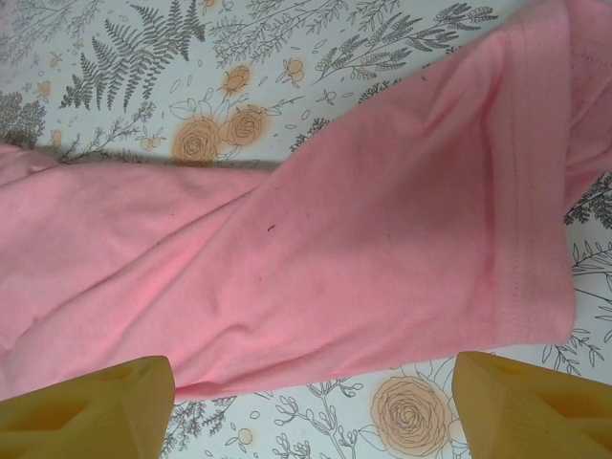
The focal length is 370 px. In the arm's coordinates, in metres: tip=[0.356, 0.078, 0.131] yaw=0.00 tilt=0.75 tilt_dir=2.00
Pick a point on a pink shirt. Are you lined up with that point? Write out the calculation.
Pink shirt: at (335, 239)
Where the gripper would land if lowered vertically: (390, 341)
Gap right in the picture ≈ -0.024 m
Gap up in the picture ≈ 0.054 m
Picture right, in the arm's axes = (cos(yaw), sin(yaw)) = (cos(0.00), sin(0.00)) = (1.000, 0.000)
Picture up, in the arm's axes = (-sin(yaw), cos(yaw)) = (0.000, 1.000)
Move = gap right × picture right + gap up × picture up = -0.024 × (1.000, 0.000) + 0.054 × (0.000, 1.000) = (-0.024, 0.054) m
Target = tip + move = (0.356, 0.078) + (-0.024, 0.054) = (0.332, 0.132) m
Length of the move = √((-0.024)² + 0.054²) = 0.059 m
Lined up (within 0.02 m)? 0.059 ≥ 0.02, so no
